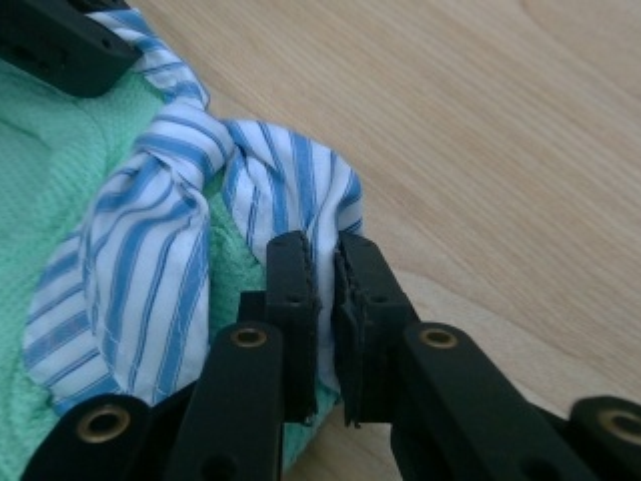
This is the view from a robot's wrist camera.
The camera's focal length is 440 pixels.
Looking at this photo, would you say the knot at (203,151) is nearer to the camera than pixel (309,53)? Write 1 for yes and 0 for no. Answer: 1
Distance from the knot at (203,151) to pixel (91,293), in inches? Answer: 1.5 in
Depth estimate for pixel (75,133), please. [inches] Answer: 4.1 in
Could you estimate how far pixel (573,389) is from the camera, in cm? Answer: 11.5 cm
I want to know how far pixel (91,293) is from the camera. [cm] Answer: 8.3 cm
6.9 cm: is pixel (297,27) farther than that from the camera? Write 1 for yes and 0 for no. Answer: 1
